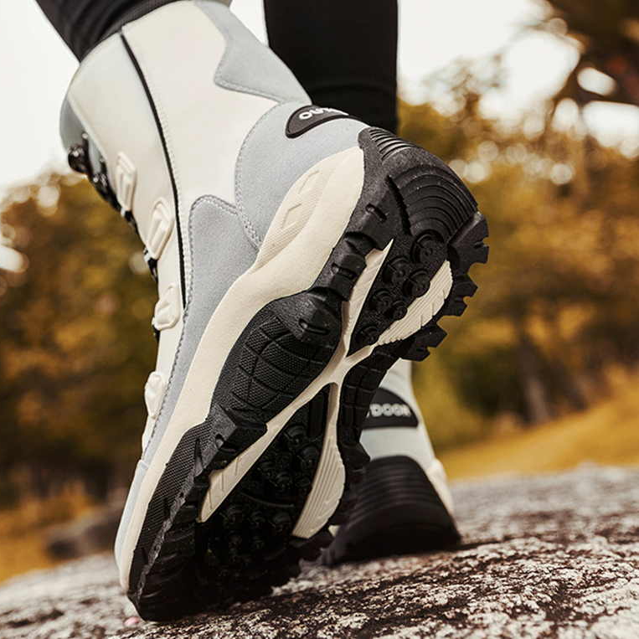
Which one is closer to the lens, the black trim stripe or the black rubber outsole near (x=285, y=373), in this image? black rubber outsole
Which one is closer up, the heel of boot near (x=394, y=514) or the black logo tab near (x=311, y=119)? black logo tab
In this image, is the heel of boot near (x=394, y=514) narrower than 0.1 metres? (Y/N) Y.
